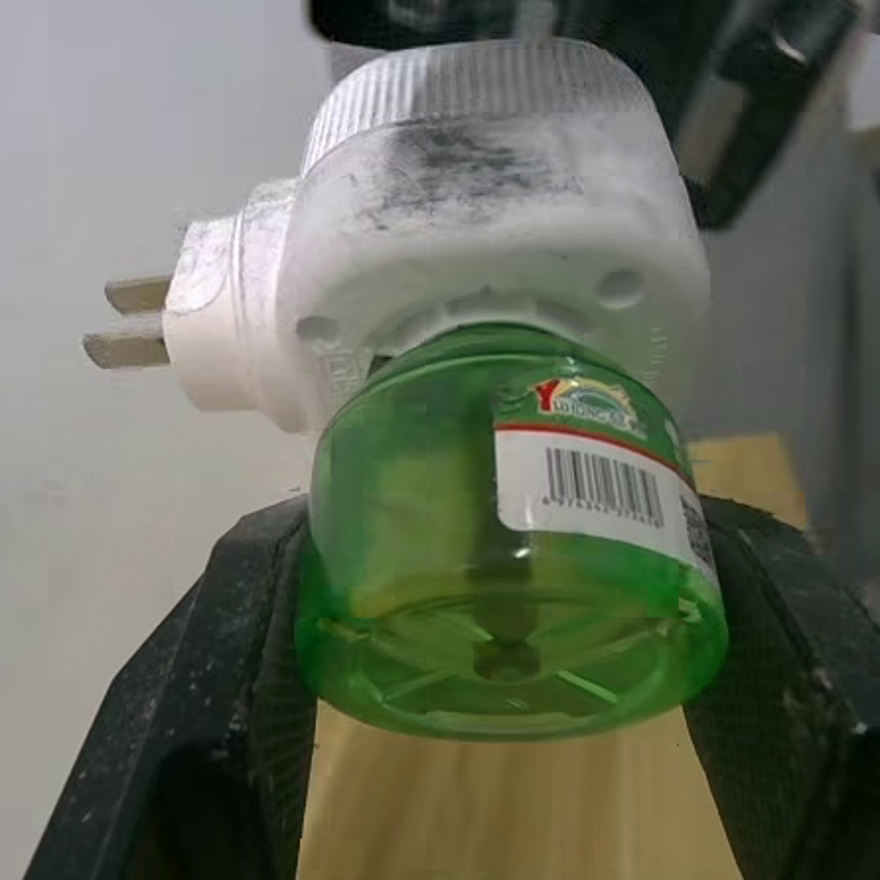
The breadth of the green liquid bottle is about 4 centimeters.
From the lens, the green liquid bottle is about 6 centimeters away.
